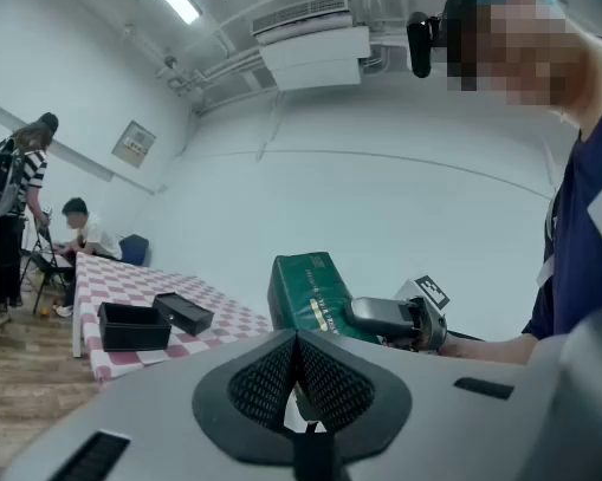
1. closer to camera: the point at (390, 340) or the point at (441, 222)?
point at (390, 340)
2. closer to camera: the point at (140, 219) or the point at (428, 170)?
point at (428, 170)
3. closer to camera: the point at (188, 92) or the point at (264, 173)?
point at (264, 173)
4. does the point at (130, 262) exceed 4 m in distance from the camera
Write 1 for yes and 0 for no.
0
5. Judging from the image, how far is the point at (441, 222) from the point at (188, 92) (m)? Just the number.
3.53
